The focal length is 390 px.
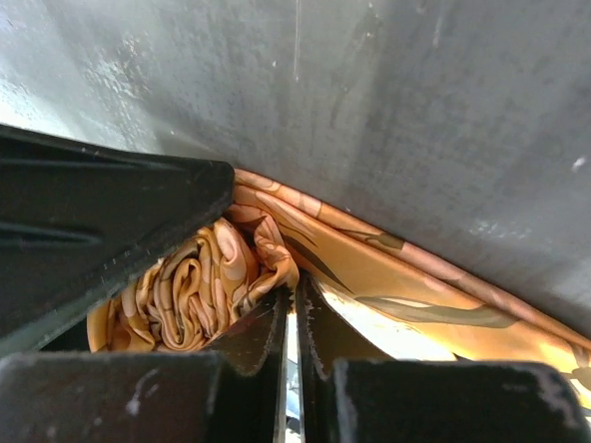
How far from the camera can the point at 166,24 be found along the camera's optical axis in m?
0.081

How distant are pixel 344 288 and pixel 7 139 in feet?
0.320

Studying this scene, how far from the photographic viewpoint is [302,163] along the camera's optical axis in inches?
3.74

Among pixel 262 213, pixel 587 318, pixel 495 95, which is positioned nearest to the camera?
pixel 495 95

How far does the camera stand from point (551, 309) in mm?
89

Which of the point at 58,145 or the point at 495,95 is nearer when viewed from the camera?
the point at 495,95

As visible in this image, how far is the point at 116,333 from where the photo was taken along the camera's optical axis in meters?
0.153

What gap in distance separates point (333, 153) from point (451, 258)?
0.127 feet

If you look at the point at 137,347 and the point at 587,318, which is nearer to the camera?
the point at 587,318

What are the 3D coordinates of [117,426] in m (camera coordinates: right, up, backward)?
(-0.014, -0.016, -0.030)

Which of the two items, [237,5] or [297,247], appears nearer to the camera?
[237,5]

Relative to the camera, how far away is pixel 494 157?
0.212ft

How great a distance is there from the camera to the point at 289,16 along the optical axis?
0.064 metres

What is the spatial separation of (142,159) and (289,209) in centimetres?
4.0

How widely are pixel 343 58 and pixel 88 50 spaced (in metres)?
0.077

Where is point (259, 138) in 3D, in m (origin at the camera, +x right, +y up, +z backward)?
(-0.009, 0.020, -0.096)

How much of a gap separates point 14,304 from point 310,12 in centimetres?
8.1

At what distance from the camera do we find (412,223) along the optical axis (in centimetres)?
9.1

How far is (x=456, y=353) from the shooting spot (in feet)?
0.360

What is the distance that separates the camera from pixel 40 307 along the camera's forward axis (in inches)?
3.25

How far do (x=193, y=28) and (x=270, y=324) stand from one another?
0.066 metres

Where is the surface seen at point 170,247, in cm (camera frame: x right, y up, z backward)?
(-3.1, -0.7, -9.9)

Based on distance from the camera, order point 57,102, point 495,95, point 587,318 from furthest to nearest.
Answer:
point 57,102, point 587,318, point 495,95
